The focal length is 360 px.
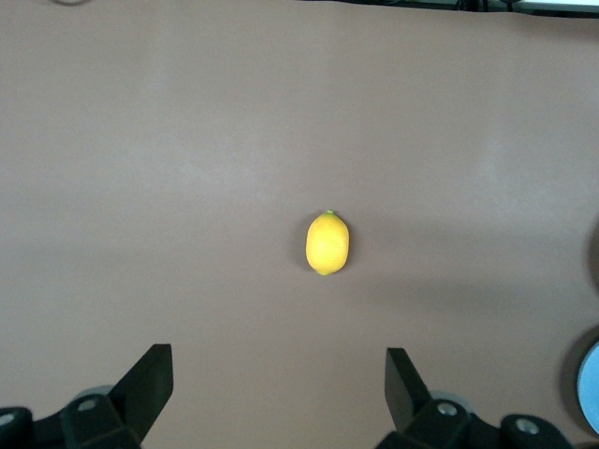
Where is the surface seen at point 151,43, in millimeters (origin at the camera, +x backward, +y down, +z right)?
(-549, -283, -231)

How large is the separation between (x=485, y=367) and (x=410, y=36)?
515mm

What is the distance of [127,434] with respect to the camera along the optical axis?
0.085 m

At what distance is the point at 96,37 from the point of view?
1.813 ft

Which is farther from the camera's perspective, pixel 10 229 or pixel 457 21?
pixel 10 229

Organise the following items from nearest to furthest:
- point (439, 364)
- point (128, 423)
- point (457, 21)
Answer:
point (128, 423)
point (457, 21)
point (439, 364)

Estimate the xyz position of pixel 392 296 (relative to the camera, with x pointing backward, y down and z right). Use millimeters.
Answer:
(-561, 106, 139)

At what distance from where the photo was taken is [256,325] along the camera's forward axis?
0.578 metres

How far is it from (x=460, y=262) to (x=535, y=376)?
0.216 metres

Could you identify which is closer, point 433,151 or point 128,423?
point 128,423

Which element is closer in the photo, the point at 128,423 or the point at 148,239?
the point at 128,423

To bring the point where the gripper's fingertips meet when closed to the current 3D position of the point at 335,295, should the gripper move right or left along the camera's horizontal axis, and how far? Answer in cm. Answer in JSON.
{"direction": "right", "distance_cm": 6.2}

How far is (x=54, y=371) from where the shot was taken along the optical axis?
0.607 metres

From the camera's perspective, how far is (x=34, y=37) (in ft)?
1.833

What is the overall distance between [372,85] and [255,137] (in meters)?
0.189

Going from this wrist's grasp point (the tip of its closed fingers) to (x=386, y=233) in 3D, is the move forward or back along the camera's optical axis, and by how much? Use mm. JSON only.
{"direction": "forward", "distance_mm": 388}

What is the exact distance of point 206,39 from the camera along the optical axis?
54.3 cm

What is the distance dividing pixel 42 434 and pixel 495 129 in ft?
1.947

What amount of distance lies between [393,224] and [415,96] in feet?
0.629

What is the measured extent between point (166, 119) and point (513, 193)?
53.7 centimetres

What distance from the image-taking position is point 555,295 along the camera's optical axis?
0.545m

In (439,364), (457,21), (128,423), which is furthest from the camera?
(439,364)

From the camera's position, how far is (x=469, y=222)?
543 mm

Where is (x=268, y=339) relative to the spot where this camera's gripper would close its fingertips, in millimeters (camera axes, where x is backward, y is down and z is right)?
(-415, 114, -44)

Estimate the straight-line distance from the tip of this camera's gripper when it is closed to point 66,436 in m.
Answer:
0.088

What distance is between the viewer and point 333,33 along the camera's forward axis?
53.1cm

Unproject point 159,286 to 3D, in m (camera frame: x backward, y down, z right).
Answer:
(-0.582, 0.094, -0.230)
